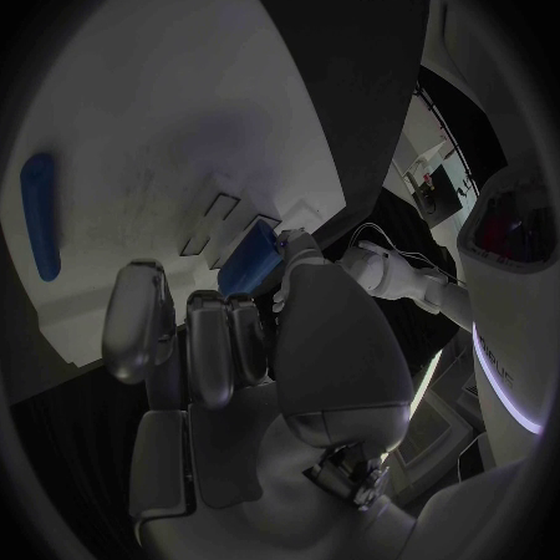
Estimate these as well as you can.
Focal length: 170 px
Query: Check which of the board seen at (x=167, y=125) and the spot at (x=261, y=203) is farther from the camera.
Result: The spot at (x=261, y=203)
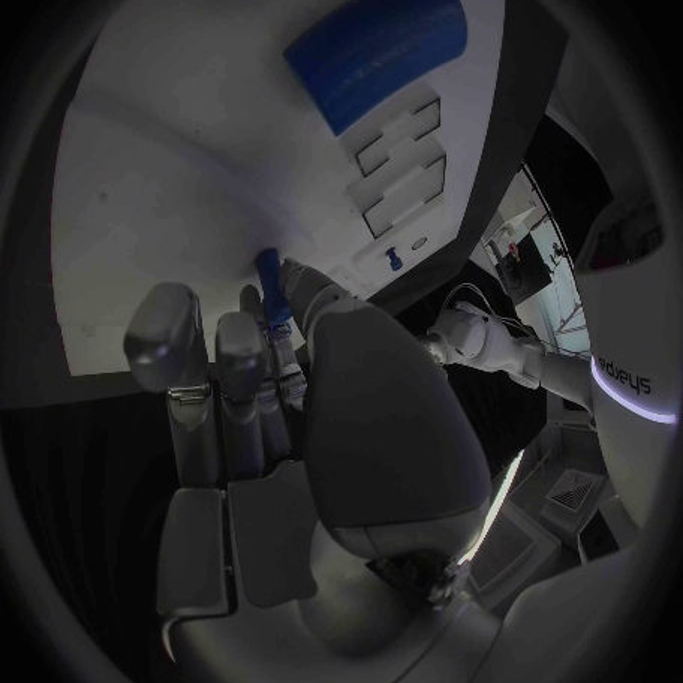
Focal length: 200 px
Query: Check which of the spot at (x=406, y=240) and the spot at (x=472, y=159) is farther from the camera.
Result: The spot at (x=406, y=240)
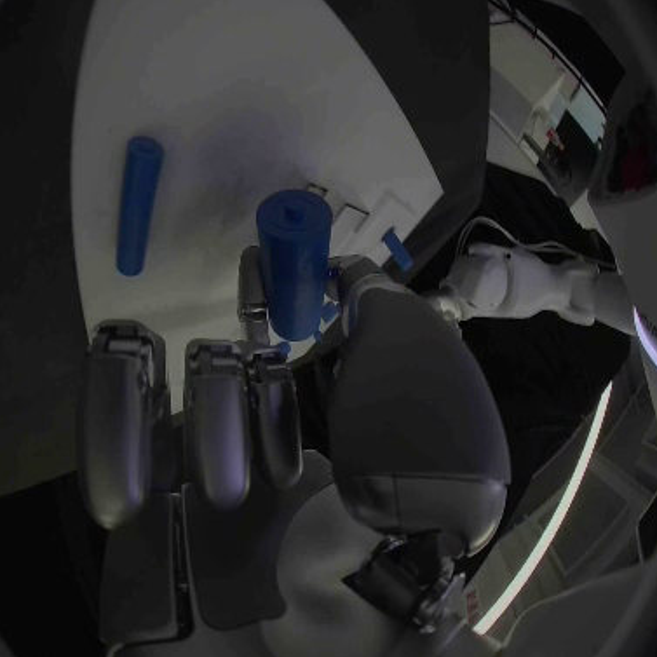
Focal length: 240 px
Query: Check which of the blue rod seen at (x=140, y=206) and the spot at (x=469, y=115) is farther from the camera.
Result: The spot at (x=469, y=115)
